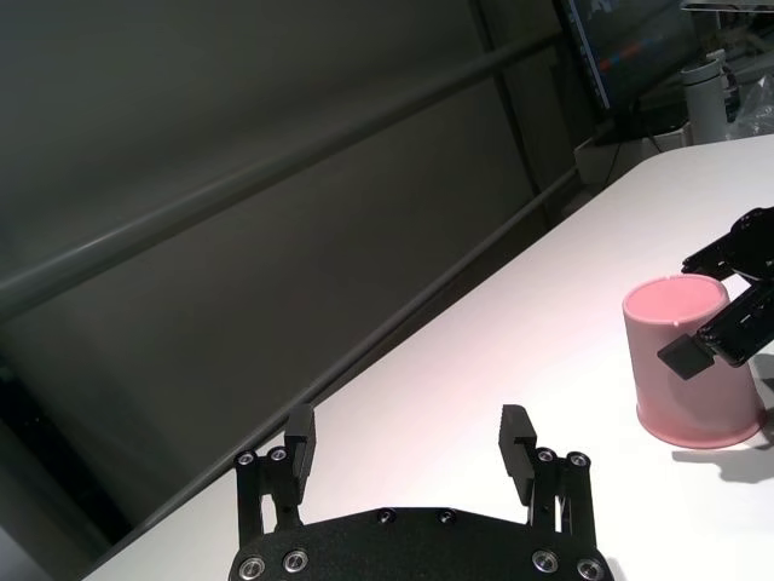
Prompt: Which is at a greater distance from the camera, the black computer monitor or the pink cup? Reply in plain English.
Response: Between the pink cup and the black computer monitor, the one that lies farther from the camera is the black computer monitor.

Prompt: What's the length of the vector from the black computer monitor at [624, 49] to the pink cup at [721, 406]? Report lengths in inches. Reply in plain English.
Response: The distance of the black computer monitor at [624, 49] from the pink cup at [721, 406] is about 40.6 inches.

